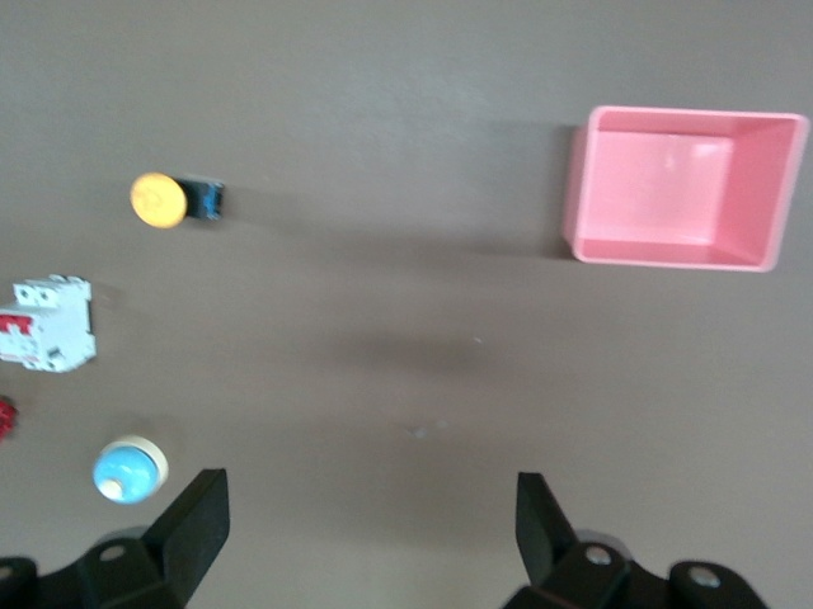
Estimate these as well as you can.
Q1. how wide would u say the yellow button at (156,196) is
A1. Approximately 40 millimeters.

